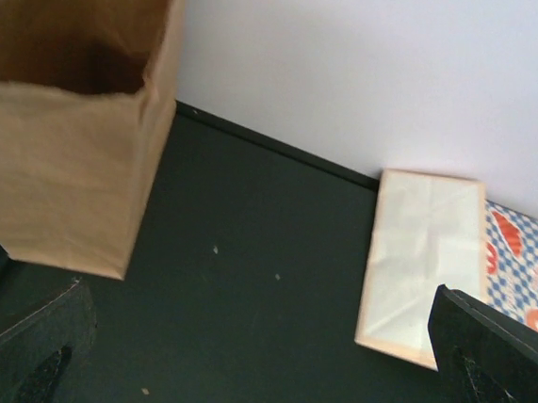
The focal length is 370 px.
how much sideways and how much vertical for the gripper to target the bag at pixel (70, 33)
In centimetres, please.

20.1 cm to the left; 4.5 cm up

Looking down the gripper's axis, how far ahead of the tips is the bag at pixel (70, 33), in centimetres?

around 32.6 cm

